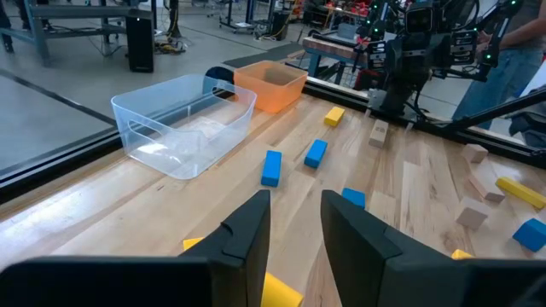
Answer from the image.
Q1. How big a vertical shift, in the gripper's frame, aims the gripper at the plain wood cube near (473, 214)?
A1. Down: 15.7 cm

Q2. To reach the blue cube near (530, 234), how far do I go left or right, up or down, forward or back?
A2. Right: 34.4 cm / down: 17.8 cm / forward: 22.5 cm

Q3. Operator check: the plain wood cube near (473, 214) left or right of TCP?
A3. Right

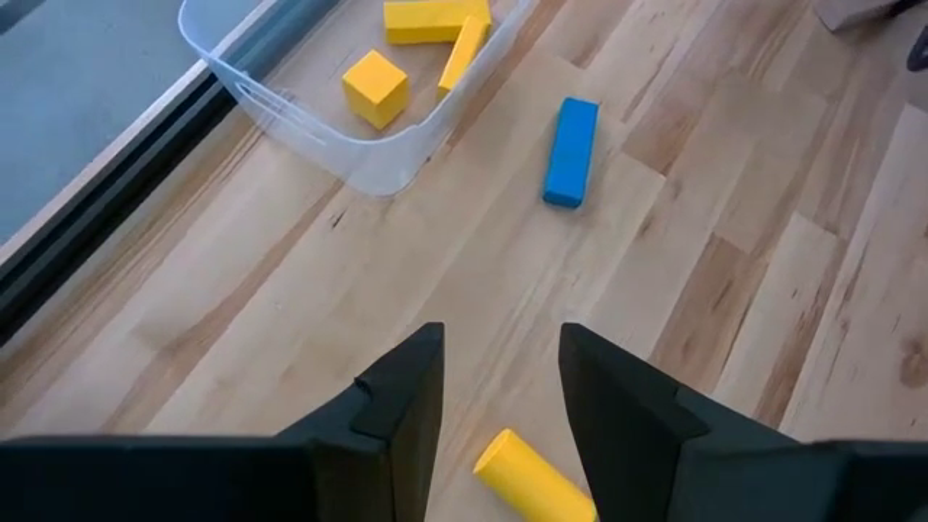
Q4. How big a vertical shift, in the gripper's frame, aims the gripper at the yellow cylinder near (514, 470)?
A4. Down: 12.4 cm

Q5. To reach the small blue block near (572, 150), how far do I go left or right, up or down, forward or back?
A5. Right: 5.8 cm / up: 2.1 cm / forward: 22.1 cm

Q6. Operator check: the yellow cylinder near (514, 470) left or right of TCP?
A6. Right

